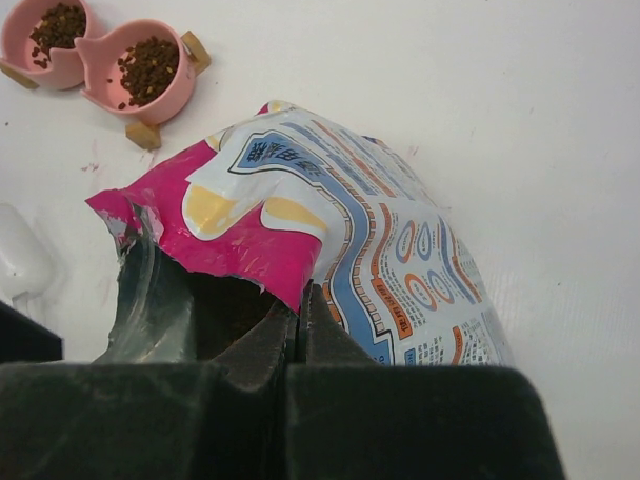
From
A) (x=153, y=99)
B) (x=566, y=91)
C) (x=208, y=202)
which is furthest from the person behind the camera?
(x=153, y=99)

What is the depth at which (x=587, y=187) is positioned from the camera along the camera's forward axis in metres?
0.439

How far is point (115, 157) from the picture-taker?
53.7cm

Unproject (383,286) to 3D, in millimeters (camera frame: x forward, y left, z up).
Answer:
(215, -33, -24)

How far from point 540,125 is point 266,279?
17.41 inches

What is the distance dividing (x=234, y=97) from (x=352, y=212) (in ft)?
1.282

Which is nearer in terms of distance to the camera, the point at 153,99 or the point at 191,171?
the point at 191,171

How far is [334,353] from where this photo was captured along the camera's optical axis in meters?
0.086

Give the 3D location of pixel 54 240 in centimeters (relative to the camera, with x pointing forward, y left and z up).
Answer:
(52.5, 34.0, -0.1)

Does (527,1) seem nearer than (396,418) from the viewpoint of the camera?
No

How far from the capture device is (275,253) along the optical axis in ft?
0.489

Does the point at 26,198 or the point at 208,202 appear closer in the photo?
the point at 208,202

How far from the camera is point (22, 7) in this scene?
546 millimetres

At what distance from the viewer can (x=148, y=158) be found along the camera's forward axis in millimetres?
529

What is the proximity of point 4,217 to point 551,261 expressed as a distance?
2.196 feet

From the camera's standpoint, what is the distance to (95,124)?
55.2cm

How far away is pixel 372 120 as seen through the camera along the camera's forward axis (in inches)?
19.39

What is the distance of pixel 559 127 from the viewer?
0.457 m

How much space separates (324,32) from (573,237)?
383mm

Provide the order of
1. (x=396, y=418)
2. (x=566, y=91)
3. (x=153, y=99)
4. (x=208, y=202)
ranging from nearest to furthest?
(x=396, y=418), (x=208, y=202), (x=566, y=91), (x=153, y=99)

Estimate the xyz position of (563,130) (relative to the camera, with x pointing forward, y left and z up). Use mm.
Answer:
(456, -272, 123)

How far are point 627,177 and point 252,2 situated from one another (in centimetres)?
50.6

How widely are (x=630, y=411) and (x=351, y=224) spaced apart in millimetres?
384
